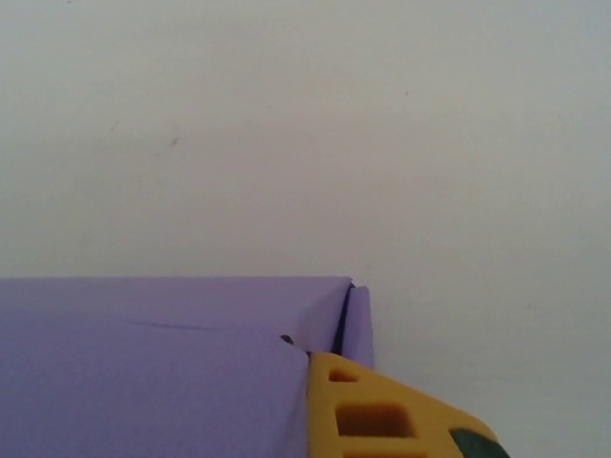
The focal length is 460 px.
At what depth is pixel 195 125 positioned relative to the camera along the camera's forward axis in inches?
8.89

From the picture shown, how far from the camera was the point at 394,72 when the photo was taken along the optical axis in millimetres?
217

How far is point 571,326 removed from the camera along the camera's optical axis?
0.546 ft

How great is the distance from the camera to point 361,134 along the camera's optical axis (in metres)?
0.208

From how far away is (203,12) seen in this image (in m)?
0.253

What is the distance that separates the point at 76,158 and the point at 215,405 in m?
0.200

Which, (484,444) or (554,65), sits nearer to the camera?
(484,444)

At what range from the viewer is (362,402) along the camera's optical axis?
0.242ft

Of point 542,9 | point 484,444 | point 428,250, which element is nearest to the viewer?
point 484,444

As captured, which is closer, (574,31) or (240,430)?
(240,430)

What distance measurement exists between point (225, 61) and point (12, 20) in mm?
157

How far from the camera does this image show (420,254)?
7.27 inches

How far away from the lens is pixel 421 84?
21.2cm

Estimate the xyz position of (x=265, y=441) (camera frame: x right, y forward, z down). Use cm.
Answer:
(-0.5, 6.3, 2.9)

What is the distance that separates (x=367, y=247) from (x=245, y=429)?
128 millimetres

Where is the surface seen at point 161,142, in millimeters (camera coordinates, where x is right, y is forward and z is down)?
(-72, 226, -43)

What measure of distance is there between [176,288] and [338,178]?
0.274 ft
